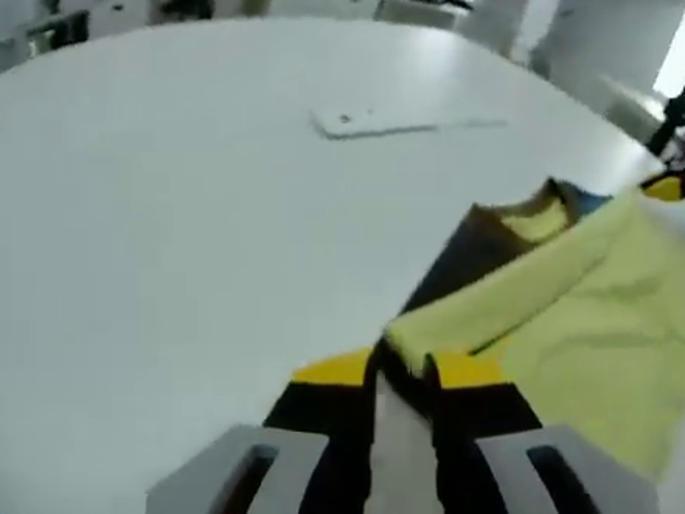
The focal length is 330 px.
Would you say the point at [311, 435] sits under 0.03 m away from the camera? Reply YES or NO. NO
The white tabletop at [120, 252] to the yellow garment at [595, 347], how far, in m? Around 0.306 m
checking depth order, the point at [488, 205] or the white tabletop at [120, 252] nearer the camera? The white tabletop at [120, 252]
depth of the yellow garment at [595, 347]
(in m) Around 0.158 m
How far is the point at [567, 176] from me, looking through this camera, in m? Around 0.319 m
